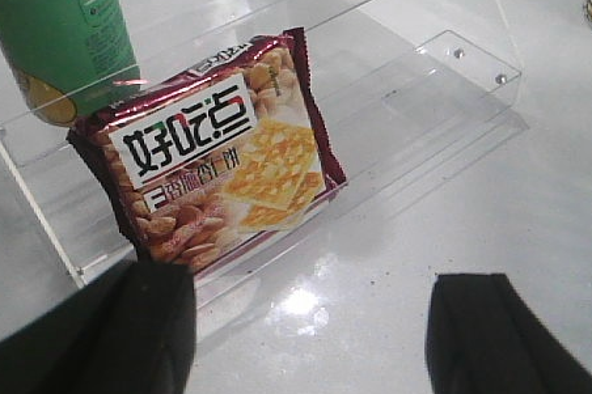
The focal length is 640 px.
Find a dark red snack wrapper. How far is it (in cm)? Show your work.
Position in the image: (215, 160)
Edges: (115, 209), (319, 111)
Span in the image = sqrt((319 - 115)**2 + (209 - 111)**2) = 226 px
Actual span ~ 13.5 cm
Depth = focal length * actual span / span in the image = 640 * 13.5 / 226 = 38.2 cm
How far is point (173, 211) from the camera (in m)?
0.353
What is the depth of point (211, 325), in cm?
38.6
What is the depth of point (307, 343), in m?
0.376
